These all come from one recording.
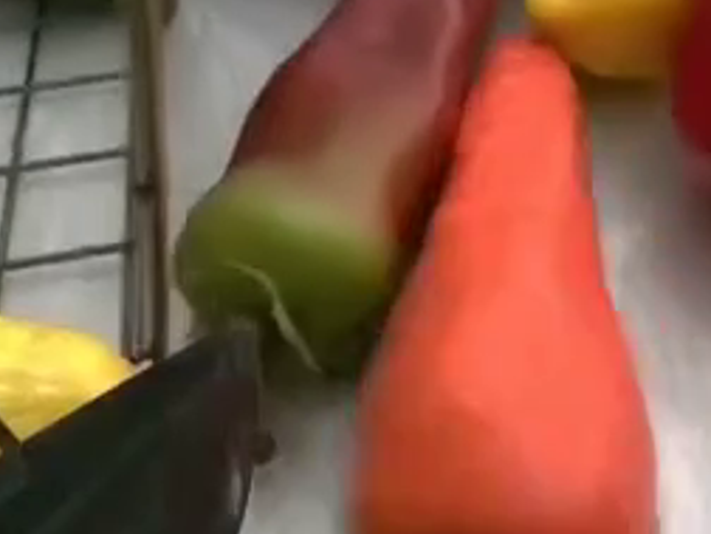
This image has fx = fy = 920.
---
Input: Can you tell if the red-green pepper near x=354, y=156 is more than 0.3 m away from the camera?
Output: No.
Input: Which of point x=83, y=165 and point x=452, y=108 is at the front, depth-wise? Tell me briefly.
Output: point x=452, y=108
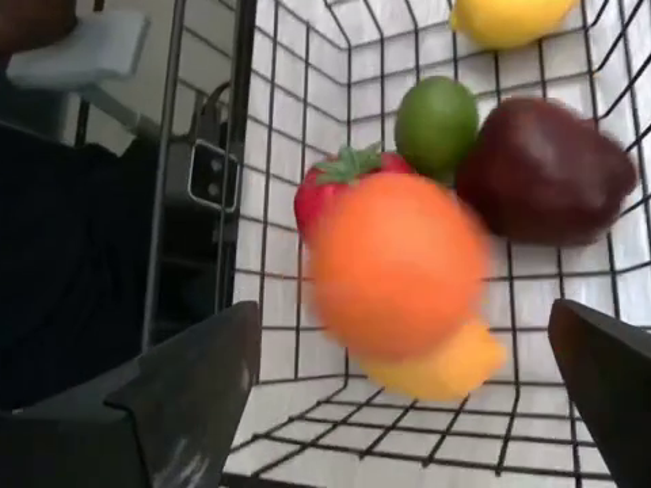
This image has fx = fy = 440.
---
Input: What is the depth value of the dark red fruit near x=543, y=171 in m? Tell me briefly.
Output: 0.181 m from the camera.
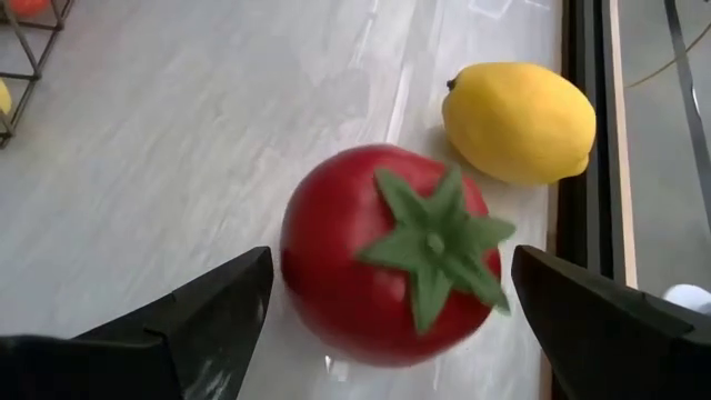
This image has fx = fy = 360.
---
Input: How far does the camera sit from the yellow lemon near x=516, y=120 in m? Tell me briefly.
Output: Depth: 0.149 m.
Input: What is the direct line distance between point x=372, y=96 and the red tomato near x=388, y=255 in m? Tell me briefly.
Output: 0.120 m or so.
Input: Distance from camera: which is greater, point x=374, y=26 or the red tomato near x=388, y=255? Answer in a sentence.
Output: Point x=374, y=26 is further away.
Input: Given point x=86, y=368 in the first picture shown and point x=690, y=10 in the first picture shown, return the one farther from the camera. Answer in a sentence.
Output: I'd go with point x=690, y=10 in the first picture shown.
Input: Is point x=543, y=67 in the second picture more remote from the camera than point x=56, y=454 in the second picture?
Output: Yes.
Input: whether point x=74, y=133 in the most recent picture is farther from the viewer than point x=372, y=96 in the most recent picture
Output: No.
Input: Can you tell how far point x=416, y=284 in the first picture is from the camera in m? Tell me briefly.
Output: Maybe 0.143 m.
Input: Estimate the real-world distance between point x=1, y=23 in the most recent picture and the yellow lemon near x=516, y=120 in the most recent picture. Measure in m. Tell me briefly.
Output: Roughly 0.227 m in a straight line.
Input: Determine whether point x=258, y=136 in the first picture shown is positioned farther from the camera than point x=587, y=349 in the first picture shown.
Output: Yes.
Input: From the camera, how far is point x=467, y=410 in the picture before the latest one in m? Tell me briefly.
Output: Around 0.227 m.
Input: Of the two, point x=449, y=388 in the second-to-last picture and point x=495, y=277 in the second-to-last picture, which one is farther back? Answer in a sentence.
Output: I think point x=495, y=277 in the second-to-last picture.
